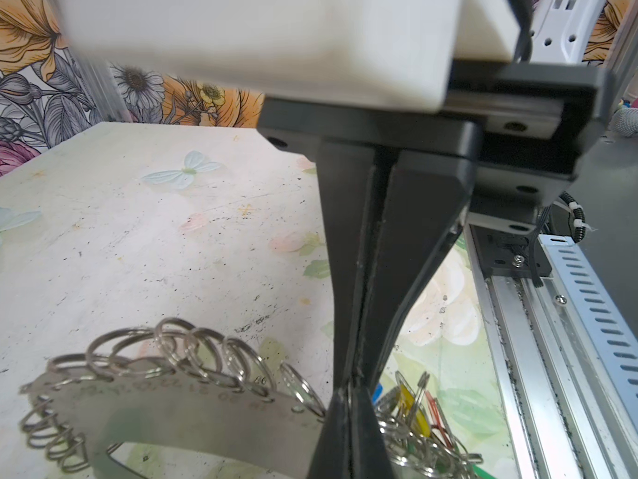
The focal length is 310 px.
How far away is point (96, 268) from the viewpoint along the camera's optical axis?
1.236 feet

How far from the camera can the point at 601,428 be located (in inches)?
8.27

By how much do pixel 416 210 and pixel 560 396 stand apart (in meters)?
0.252

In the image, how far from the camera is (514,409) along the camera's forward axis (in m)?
0.227

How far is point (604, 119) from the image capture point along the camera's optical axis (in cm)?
6.7

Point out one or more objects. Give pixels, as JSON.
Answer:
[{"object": "keyring", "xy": [186, 415]}]

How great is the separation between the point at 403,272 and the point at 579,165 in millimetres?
59

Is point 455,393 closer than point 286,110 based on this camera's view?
No

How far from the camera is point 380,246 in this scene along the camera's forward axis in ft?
0.291

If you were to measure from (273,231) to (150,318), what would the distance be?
15.3cm

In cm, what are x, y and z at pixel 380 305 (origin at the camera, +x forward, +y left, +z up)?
(9.2, -1.9, -1.8)

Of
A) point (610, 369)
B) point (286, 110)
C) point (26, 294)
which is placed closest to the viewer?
point (286, 110)

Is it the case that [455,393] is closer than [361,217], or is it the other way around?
[361,217]

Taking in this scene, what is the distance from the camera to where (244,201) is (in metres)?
0.453

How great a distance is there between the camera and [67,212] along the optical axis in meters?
0.466

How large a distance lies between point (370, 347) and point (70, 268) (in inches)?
15.95

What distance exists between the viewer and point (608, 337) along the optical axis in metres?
0.256

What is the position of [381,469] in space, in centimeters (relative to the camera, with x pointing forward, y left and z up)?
(6.5, -1.3, -4.4)
